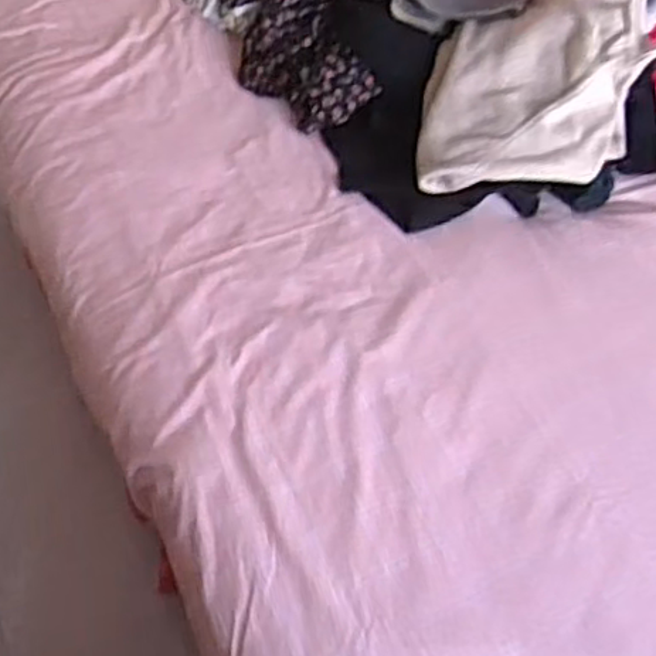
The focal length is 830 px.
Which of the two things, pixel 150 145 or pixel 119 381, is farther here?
pixel 150 145

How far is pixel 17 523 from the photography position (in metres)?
1.452

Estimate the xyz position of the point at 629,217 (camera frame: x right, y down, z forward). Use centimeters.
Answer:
(44.3, -16.5, 129.0)

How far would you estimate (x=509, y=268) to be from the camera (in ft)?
3.980

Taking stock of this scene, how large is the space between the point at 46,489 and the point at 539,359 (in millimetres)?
910

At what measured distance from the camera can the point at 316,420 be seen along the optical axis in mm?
1048

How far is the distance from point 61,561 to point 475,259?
881 mm

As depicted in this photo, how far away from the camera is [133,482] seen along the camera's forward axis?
104.2 cm

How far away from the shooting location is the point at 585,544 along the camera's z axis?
100.5cm

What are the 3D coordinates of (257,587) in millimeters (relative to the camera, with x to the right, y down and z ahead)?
(-83, 292, 930)

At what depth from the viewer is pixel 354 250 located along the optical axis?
47.46 inches

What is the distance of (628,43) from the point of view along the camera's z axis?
1.206 meters

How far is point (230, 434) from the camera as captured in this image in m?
1.019

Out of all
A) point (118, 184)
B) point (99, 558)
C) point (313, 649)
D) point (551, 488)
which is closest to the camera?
point (313, 649)

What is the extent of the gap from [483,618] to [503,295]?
0.444m

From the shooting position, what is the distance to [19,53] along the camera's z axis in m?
1.372

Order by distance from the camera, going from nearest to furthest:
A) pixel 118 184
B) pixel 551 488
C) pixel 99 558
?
pixel 551 488 < pixel 118 184 < pixel 99 558

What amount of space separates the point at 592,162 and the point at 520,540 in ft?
1.800

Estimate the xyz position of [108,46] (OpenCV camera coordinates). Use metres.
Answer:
(-0.383, -0.487, 1.389)

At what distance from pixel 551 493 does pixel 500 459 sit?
69 mm

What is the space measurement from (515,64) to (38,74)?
0.769 m

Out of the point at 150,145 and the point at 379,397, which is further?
the point at 150,145
